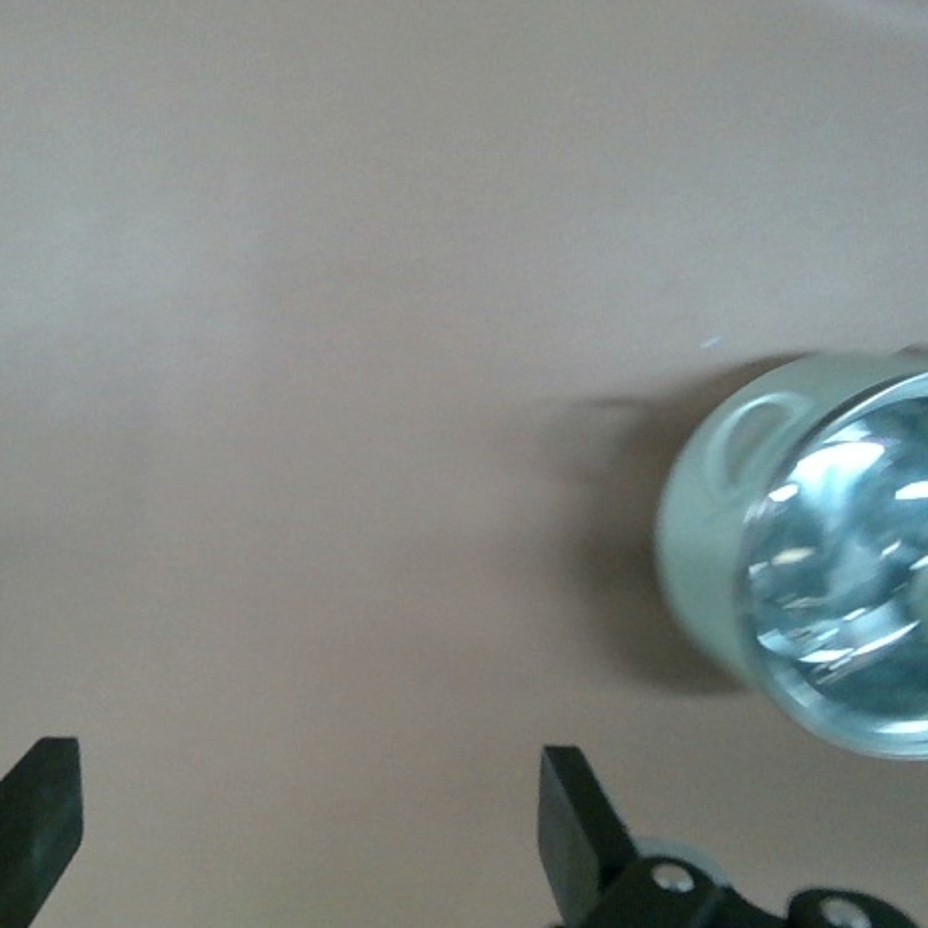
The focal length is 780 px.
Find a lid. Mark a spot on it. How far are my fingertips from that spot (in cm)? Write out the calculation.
Where the fingertips would meet: pixel (311, 786), depth ≈ 16.4 cm
Lid: pixel (870, 542), depth ≈ 53.7 cm
Ahead = object depth - fingertip depth = 53.7 - 16.4 = 37.3 cm
Right of the fingertips ≈ 36.4 cm
Down from the fingertips ≈ -2.7 cm
Total distance = √(ahead² + right² + down²) = √(37.3² + 36.4² + (-2.7)²) = 52.2 cm
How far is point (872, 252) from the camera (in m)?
0.553
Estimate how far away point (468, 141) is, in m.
0.534
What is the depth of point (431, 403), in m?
0.568
